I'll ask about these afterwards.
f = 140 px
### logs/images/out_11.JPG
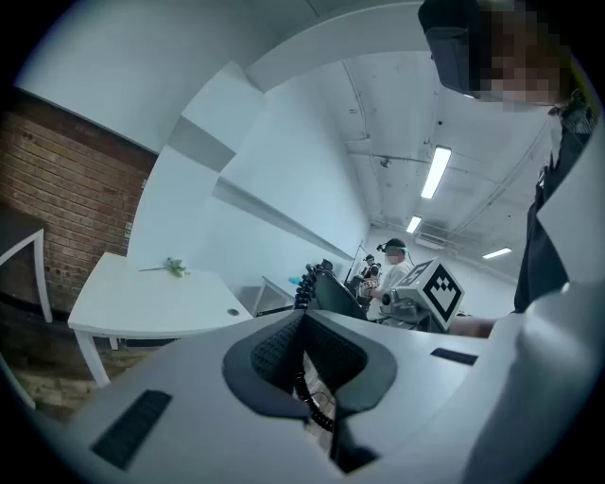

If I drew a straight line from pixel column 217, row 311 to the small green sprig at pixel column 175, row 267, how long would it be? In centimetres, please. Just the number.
39.1
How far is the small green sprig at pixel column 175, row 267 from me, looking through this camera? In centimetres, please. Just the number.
67.5
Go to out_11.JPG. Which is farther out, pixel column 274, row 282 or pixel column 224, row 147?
pixel column 274, row 282
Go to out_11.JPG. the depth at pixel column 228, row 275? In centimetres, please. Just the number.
124.5
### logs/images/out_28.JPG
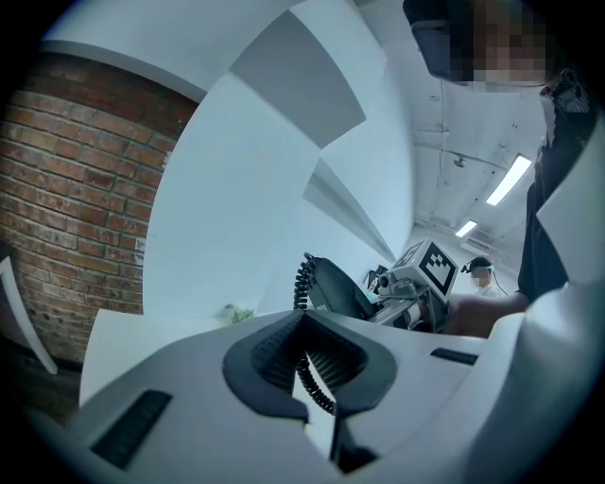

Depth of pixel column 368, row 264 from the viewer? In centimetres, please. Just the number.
167.3
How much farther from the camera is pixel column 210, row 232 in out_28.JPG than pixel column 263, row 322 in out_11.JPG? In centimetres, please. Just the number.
24.7
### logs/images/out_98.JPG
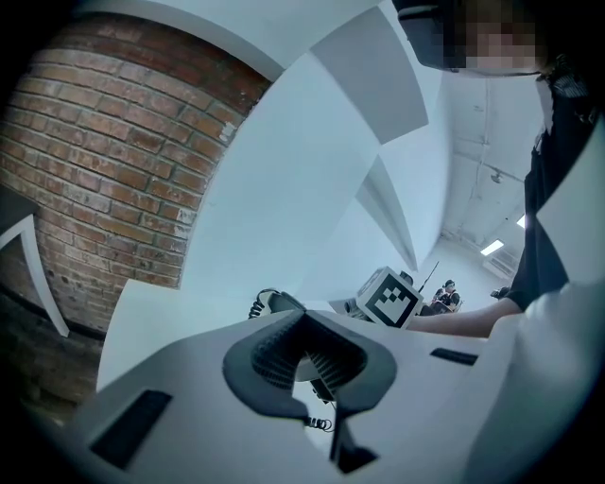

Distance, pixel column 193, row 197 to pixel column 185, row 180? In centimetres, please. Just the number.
4.1
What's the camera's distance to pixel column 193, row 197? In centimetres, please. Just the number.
26.5
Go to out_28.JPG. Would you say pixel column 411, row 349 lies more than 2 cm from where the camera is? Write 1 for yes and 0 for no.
1
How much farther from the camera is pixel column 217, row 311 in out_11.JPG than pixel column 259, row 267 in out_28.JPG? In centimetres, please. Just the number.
12.1
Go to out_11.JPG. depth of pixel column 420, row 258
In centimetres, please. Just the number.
352.9
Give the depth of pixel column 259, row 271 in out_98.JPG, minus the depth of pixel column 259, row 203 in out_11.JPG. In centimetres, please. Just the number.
-81.6
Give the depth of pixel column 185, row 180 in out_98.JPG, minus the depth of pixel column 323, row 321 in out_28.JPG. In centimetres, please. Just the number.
15.9
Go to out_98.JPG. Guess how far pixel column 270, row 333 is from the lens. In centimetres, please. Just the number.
7.3
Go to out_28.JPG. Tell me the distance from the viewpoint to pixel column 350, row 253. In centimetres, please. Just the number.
122.0
